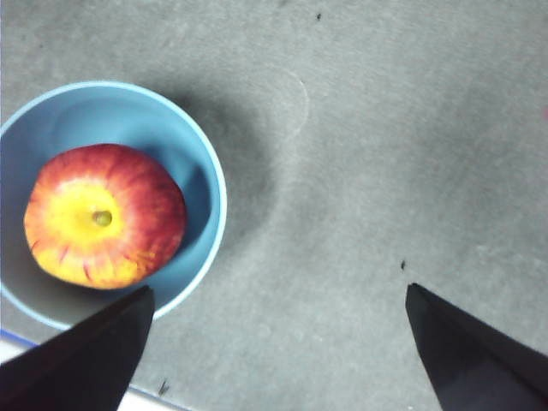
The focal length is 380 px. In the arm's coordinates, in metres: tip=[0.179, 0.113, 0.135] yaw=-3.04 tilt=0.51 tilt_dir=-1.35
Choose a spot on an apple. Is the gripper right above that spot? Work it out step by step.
Apple: at (105, 214)
Going straight down, the gripper lands at: (292, 277)
Offset right in the image ≈ -0.083 m
Offset up in the image ≈ 0.031 m
Image right, in the arm's axes = (cos(yaw), sin(yaw)) = (cos(-3.04), sin(-3.04)) = (-0.995, -0.101)
Image up, in the arm's axes = (-sin(yaw), cos(yaw)) = (0.101, -0.995)
Move = offset right × image right + offset up × image up = -0.083 × (-0.995, -0.101) + 0.031 × (0.101, -0.995) = (0.086, -0.022) m
New position = tip + move = (0.179, 0.113) + (0.086, -0.022) = (0.265, 0.091) m
Distance to move = √(0.086² + (-0.022)²) = 0.089 m
Lined up (within 0.02 m)? 0.089 ≥ 0.02, so no
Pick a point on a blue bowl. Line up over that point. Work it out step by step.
Blue bowl: at (77, 115)
Going straight down, the gripper lands at: (292, 277)
Offset right in the image ≈ -0.114 m
Offset up in the image ≈ 0.086 m
Image right, in the arm's axes = (cos(yaw), sin(yaw)) = (cos(-3.04), sin(-3.04)) = (-0.995, -0.101)
Image up, in the arm's axes = (-sin(yaw), cos(yaw)) = (0.101, -0.995)
Move = offset right × image right + offset up × image up = -0.114 × (-0.995, -0.101) + 0.086 × (0.101, -0.995) = (0.122, -0.074) m
New position = tip + move = (0.179, 0.113) + (0.122, -0.074) = (0.301, 0.039) m
Distance to move = √(0.122² + (-0.074)²) = 0.143 m
Lined up already (within 0.02 m)? 0.143 ≥ 0.02, so no
